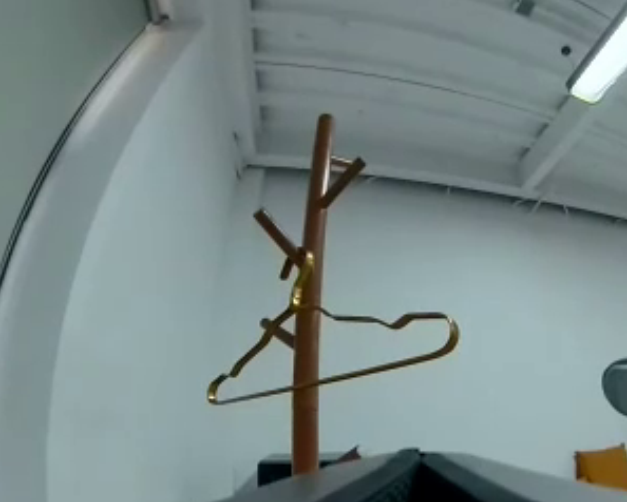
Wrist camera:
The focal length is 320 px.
Distance between pixel [480, 91] and pixel [524, 266] please
Answer in feet. A rough figure will do.
4
Guess how far pixel [579, 456] is from the lens. Answer in feet. A rough figure will do.
4
Please report the distance between the lens and pixel [577, 317]. Answer in feet. A rough figure will do.
5
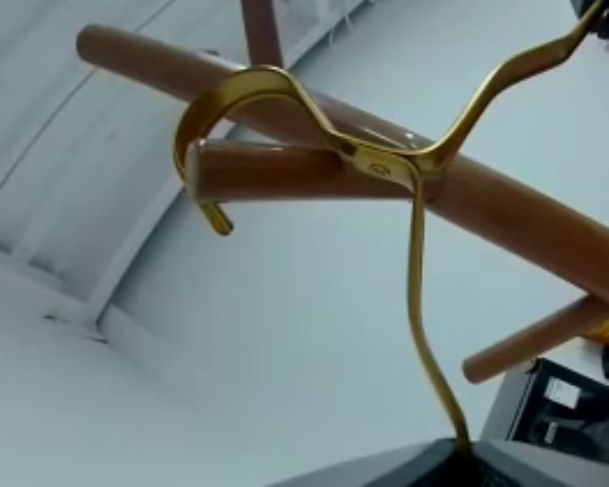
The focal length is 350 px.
Distance between pixel [310, 462] and pixel [462, 238] please
Answer in feet. A rough figure will do.
4
Guess how far pixel [462, 238] is from the lens. Answer in feet. A rough figure will do.
5
Please report the distance between the lens and pixel [310, 462]. Answer in feet. A rough figure will do.
4
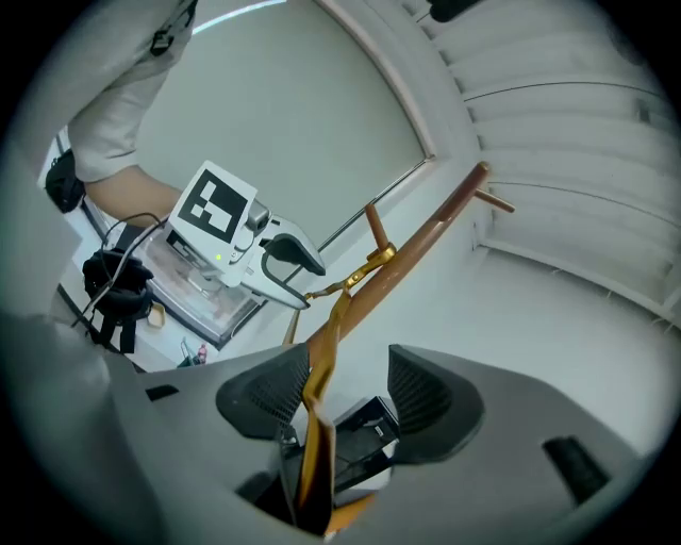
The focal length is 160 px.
Distance between pixel [351, 402] and pixel [222, 235] please
Answer in feet. A rough figure will do.
5
Guess how far pixel [351, 402] is from the lens. Answer in feet. A rough figure will do.
4
Please report the distance between the lens and pixel [490, 310]. Answer in feet. A rough figure will do.
3
